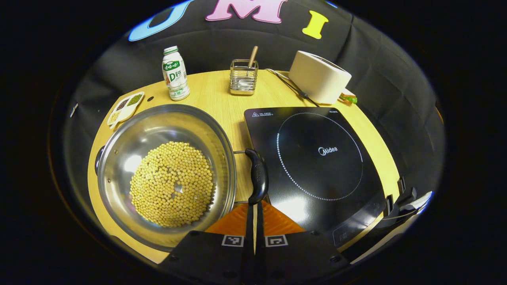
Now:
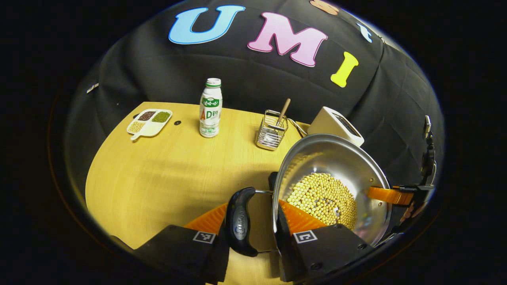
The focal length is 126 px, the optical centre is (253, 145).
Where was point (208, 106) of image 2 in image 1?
[170, 69]
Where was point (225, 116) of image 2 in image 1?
[195, 78]
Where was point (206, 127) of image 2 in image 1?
[174, 89]
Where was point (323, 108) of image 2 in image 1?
[298, 52]
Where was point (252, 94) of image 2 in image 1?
[221, 55]
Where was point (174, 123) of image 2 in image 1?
[147, 100]
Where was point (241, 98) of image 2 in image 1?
[210, 62]
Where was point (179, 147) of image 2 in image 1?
hidden
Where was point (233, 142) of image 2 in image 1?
[205, 98]
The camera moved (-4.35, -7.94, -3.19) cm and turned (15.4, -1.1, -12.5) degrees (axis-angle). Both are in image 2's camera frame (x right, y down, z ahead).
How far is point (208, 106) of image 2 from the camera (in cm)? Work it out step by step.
In image 1: (170, 69)
Lens distortion: too large to triangulate
Depth ≈ 30.6 cm
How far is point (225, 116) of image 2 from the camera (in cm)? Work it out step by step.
In image 1: (195, 78)
Lens distortion: too large to triangulate
Depth ≈ 51.0 cm
